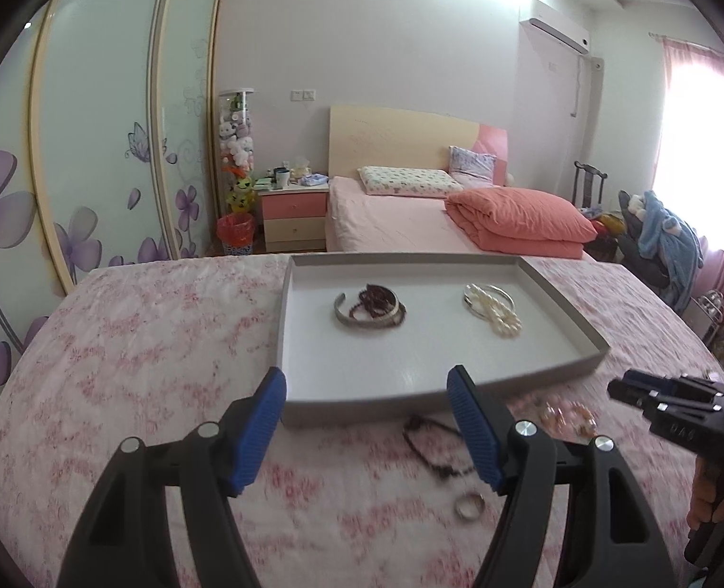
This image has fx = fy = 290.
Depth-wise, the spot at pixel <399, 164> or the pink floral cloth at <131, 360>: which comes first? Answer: The pink floral cloth at <131, 360>
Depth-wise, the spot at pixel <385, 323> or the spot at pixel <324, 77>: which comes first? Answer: The spot at pixel <385, 323>
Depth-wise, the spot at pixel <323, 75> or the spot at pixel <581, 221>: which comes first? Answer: The spot at pixel <581, 221>
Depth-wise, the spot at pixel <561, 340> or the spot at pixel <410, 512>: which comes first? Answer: The spot at pixel <410, 512>
